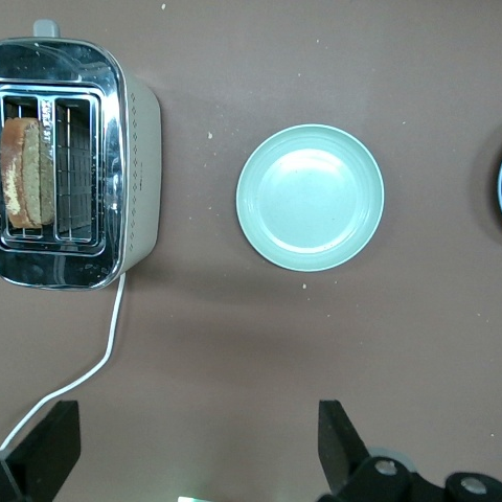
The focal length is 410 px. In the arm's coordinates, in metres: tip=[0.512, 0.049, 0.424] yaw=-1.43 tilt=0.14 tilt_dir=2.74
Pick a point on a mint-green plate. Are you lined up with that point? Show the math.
Mint-green plate: at (310, 188)
Going straight down, the gripper lands at: (240, 236)
Error right in the image ≈ 0.097 m
Error up in the image ≈ 0.067 m
Image right, in the arm's axes = (cos(yaw), sin(yaw)) = (cos(-1.43), sin(-1.43)) = (0.140, -0.990)
Image up, in the arm's axes = (-sin(yaw), cos(yaw)) = (0.990, 0.140)
Move = error right * image right + error up * image up = 0.097 * (0.140, -0.990) + 0.067 * (0.990, 0.140) = (0.080, -0.087) m
New position = tip + move = (0.512, 0.049) + (0.080, -0.087) = (0.592, -0.038) m
Distance to move = sqrt(0.080^2 + (-0.087)^2) = 0.118 m
Lined up (within 0.02 m)? 0.118 >= 0.02, so no
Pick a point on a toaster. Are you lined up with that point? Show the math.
Toaster: at (98, 115)
Going straight down, the gripper lands at: (240, 236)
Error right in the image ≈ -0.127 m
Error up in the image ≈ 0.149 m
Image right, in the arm's axes = (cos(yaw), sin(yaw)) = (cos(-1.43), sin(-1.43)) = (0.140, -0.990)
Image up, in the arm's axes = (-sin(yaw), cos(yaw)) = (0.990, 0.140)
Move = error right * image right + error up * image up = -0.127 * (0.140, -0.990) + 0.149 * (0.990, 0.140) = (0.130, 0.147) m
New position = tip + move = (0.512, 0.049) + (0.130, 0.147) = (0.642, 0.196) m
Distance to move = sqrt(0.130^2 + 0.147^2) = 0.196 m
Lined up (within 0.02 m)? 0.196 >= 0.02, so no
